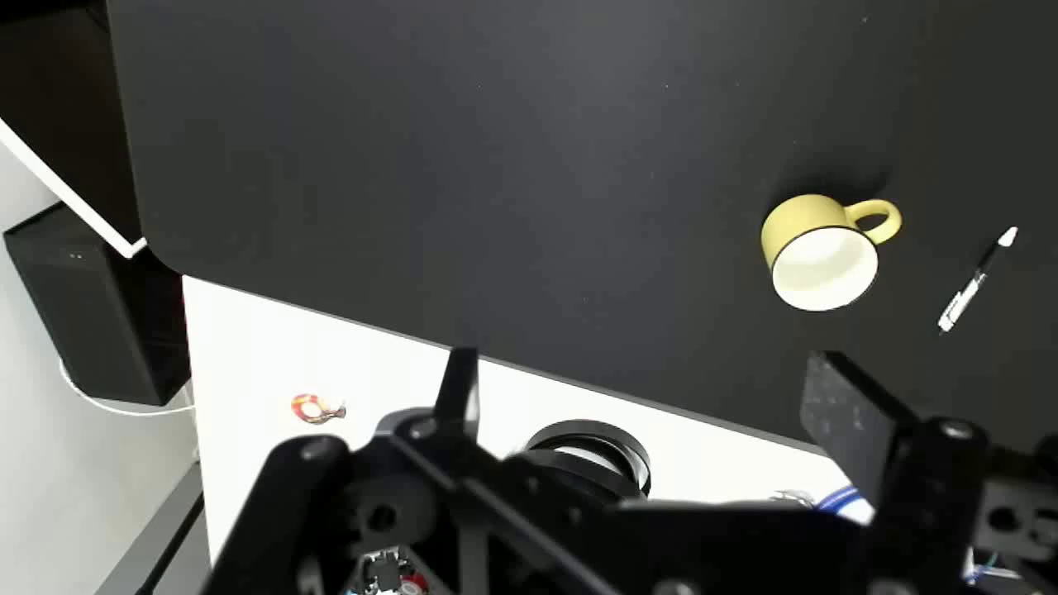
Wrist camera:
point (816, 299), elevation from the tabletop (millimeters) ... 89
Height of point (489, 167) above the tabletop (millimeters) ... 0
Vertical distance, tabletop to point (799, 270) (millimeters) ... 85
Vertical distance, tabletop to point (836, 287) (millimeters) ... 88
